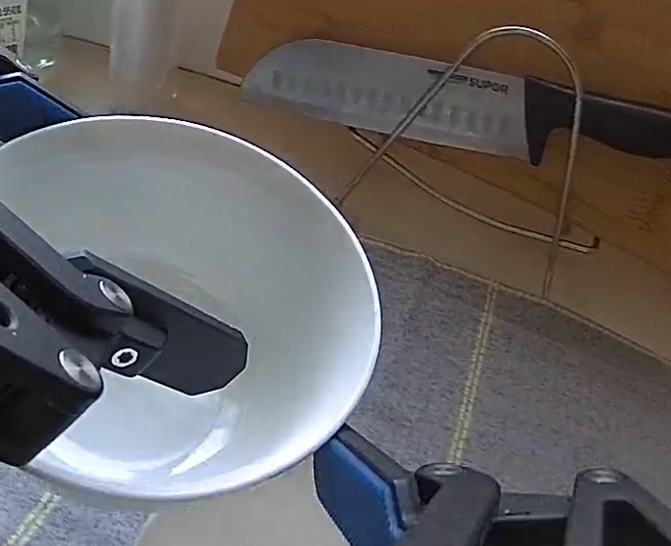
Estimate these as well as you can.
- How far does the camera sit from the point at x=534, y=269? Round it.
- 0.45 m.
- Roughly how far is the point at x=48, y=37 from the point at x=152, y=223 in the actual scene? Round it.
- 0.35 m.
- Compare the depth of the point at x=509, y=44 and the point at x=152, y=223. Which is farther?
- The point at x=509, y=44.
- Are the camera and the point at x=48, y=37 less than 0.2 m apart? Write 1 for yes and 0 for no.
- 0
